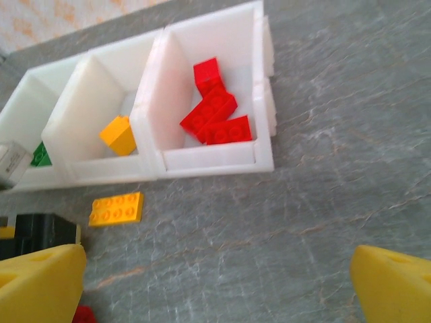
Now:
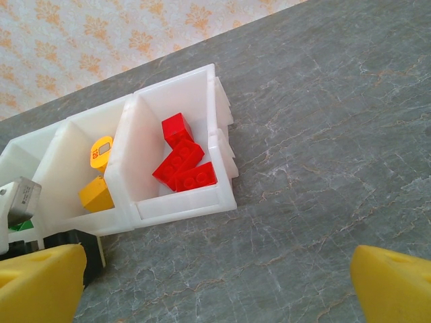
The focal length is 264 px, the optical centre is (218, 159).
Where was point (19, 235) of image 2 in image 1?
[37, 173]
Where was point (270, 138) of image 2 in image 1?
[315, 96]
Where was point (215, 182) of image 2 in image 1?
[253, 139]
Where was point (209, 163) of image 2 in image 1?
[244, 117]
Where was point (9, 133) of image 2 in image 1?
[25, 65]
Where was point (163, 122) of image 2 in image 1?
[195, 66]
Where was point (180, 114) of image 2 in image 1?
[214, 59]
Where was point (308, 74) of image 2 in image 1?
[368, 25]
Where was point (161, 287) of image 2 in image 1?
[183, 242]
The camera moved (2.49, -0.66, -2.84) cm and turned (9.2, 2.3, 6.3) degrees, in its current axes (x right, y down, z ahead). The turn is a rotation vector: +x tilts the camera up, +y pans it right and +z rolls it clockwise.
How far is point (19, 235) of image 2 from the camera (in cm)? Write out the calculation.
Same point in image 1: (37, 173)
Lens distortion: small
Corrected for the turn = (37, 173) rotated by (-9.2, -2.3, -6.3) degrees = (21, 239)
Parallax in y = 239 - 235 = 4 px, too small to triangulate
Estimated depth ≈ 33.5 cm
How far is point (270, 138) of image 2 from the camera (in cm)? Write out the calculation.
Same point in image 1: (315, 96)
Lens distortion: small
Corrected for the turn = (315, 96) rotated by (-9.2, -2.3, -6.3) degrees = (296, 131)
Parallax in x = 296 - 270 = 26 px
Pixels from centre = 296 - 218 = 78 px
Depth = (focal length * move right - pixels from centre * move ahead) / parallax = (264 * 2.49 - 78 * (-2.84)) / 26 = (657.36 - (-221.52)) / 26 = 878.88 / 26 = 33.8 cm
